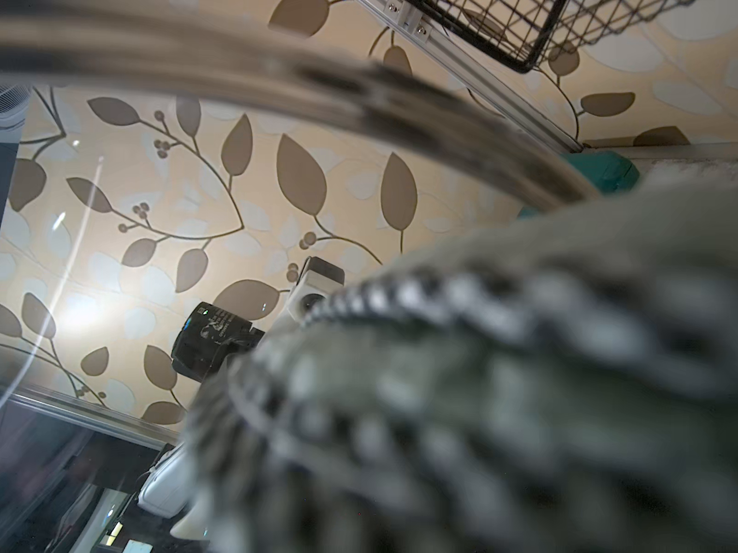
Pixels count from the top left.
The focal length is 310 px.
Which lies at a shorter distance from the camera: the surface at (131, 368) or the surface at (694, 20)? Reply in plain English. It's the surface at (694, 20).
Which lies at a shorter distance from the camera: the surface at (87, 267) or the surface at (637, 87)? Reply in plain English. It's the surface at (637, 87).
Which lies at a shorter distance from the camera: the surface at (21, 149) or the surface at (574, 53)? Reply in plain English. It's the surface at (574, 53).
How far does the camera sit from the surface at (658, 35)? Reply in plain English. That's 27.1 cm.
